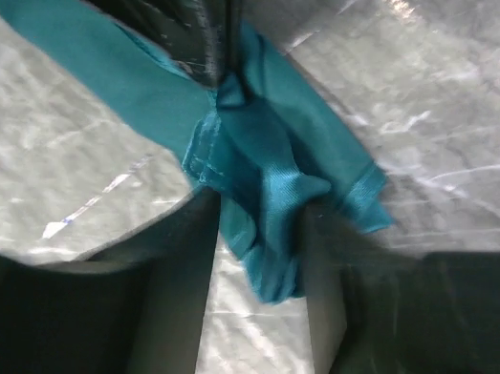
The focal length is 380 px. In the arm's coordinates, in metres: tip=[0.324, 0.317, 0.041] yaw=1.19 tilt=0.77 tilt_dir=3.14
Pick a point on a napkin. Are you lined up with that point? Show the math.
Napkin: pixel (263, 163)
Spot straight below the gripper: (256, 189)
Gap right in the picture ≈ 0.005 m
Gap up in the picture ≈ 0.012 m
Picture right, in the arm's axes = (cos(yaw), sin(yaw)) = (cos(1.19), sin(1.19)) = (0.372, 0.928)
Picture up, in the arm's axes = (-sin(yaw), cos(yaw)) = (-0.928, 0.372)
Move = gap right × picture right + gap up × picture up = 0.005 × (0.372, 0.928) + 0.012 × (-0.928, 0.372) = (-0.009, 0.009) m
Goal = tip + move = (0.324, 0.317) + (-0.009, 0.009) = (0.315, 0.326) m
Distance to move = √((-0.009)² + 0.009²) = 0.013 m
Lined up (within 0.02 m)? 0.013 < 0.02, so yes
